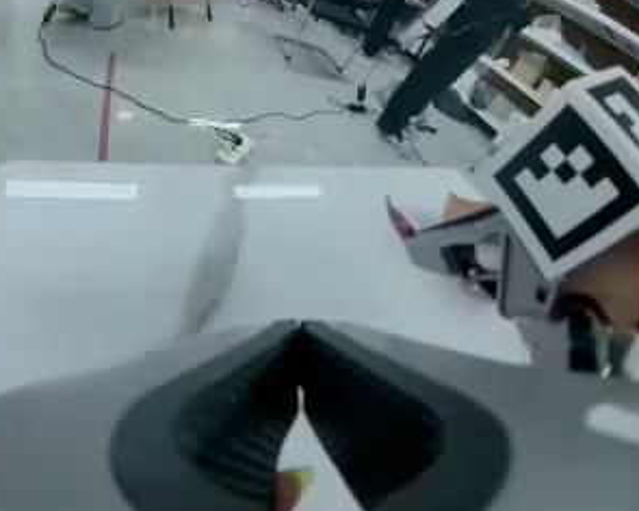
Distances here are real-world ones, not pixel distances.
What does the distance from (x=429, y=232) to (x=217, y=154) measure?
1006mm

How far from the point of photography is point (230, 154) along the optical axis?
1095 mm

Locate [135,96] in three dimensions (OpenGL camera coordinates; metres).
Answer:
(-0.769, 0.624, -1.109)

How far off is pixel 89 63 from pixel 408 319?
5.298 feet

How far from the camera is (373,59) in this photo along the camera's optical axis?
2.818 metres

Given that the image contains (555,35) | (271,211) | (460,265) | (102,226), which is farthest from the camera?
(555,35)

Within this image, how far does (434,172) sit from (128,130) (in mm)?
1028

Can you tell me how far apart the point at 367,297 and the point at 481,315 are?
8.88 inches

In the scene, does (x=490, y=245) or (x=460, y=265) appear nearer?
(x=490, y=245)

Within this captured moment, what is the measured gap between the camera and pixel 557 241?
0.130 m

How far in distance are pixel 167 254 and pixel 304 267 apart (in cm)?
17.5

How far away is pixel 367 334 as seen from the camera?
4.04 inches

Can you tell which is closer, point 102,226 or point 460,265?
point 460,265

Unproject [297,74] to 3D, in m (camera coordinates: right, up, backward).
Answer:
(-0.130, 1.155, -1.869)

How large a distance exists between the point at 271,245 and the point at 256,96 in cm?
134.2

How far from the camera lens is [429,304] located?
0.506m

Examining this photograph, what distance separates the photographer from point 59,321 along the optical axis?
26.8cm

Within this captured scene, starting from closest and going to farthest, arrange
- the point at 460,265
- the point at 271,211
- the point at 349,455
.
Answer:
the point at 349,455 → the point at 460,265 → the point at 271,211

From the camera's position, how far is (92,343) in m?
0.276

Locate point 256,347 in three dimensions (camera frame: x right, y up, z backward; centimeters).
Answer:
(-1.7, -2.6, -9.2)

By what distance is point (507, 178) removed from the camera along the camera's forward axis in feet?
0.461

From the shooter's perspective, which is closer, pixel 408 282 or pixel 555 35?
pixel 408 282

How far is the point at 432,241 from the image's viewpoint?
23.2 cm
